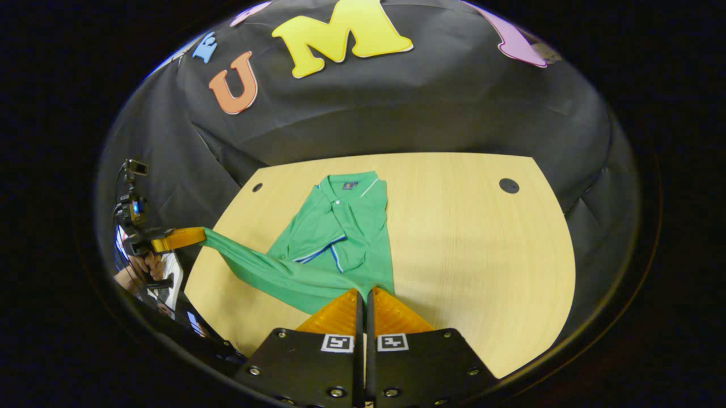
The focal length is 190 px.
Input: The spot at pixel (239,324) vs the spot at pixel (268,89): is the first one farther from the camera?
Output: no
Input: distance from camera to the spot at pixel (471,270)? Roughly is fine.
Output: around 10 inches
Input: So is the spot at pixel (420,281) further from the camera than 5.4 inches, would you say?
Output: yes
